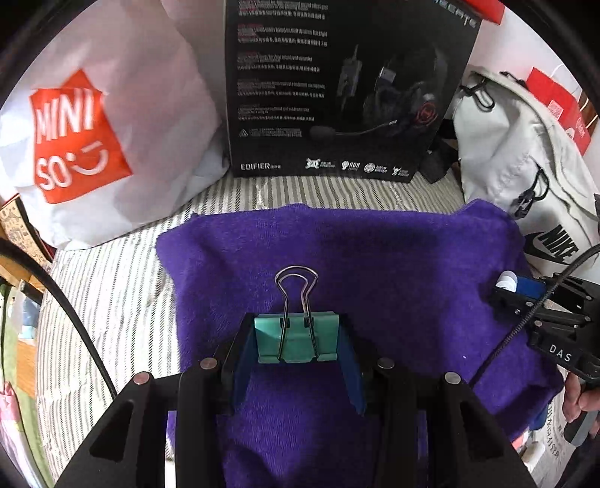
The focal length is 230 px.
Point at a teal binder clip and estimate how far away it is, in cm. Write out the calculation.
Pixel: (290, 338)
Opposite edges: (259, 315), (335, 313)
Apparent span = √((335 − 259)² + (315 − 313)²) = 76 px
Actual span ≈ 3.7 cm
Distance from the camera = focal length × actual span ÷ apparent span = 230 × 3.7 ÷ 76 = 11.2 cm
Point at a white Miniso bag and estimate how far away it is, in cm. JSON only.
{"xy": [107, 175], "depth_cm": 10.0}
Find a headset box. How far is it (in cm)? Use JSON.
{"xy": [336, 87], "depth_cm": 14.5}
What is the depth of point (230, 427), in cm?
10.2
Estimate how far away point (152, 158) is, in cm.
12.1
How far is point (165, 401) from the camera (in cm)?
6.0
